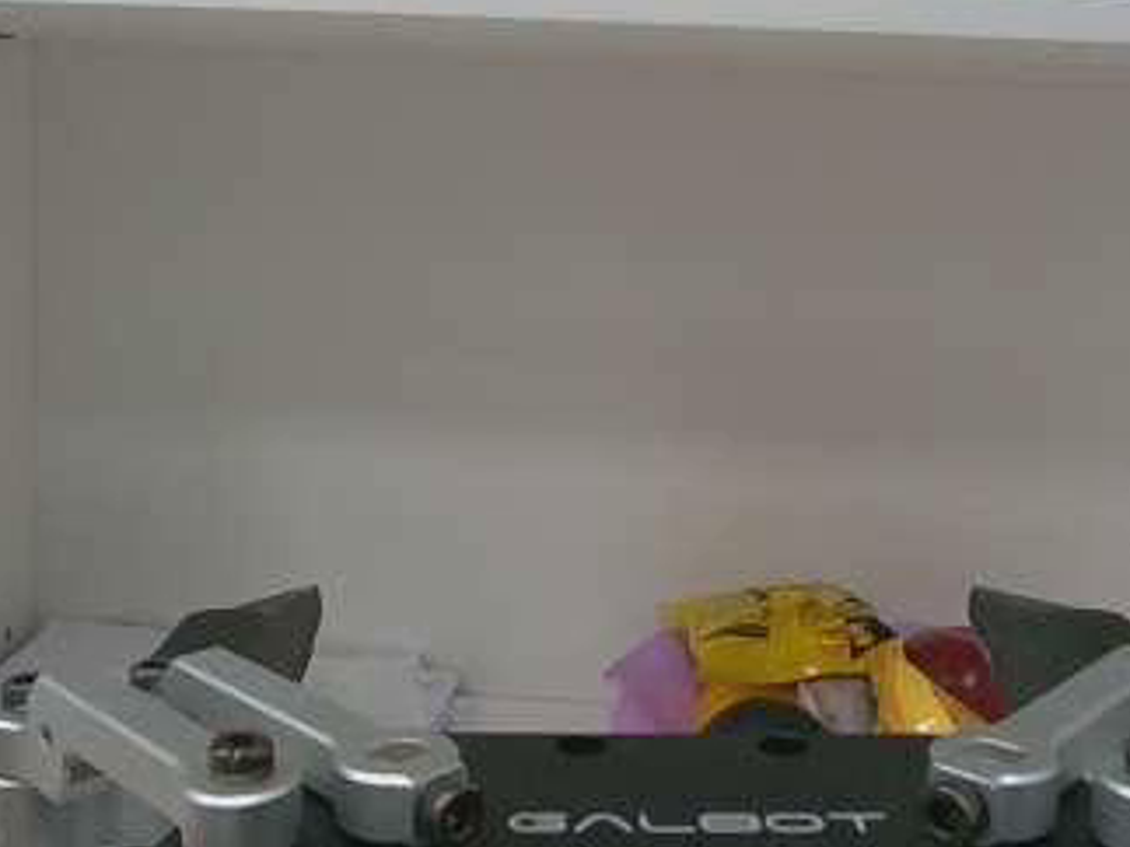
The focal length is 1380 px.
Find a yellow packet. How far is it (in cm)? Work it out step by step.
Position in the image: (757, 638)
Edge pixels: (690, 645), (881, 621)
Size in the image = √((881 - 690)² + (645 - 621)²) = 193 px
Actual size ≈ 8.5 cm
Depth = focal length · actual size / size in the image = 1380 · 8.5 / 193 = 60.8 cm
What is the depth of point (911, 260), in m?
0.671
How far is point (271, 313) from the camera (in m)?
0.700
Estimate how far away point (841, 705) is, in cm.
58.6
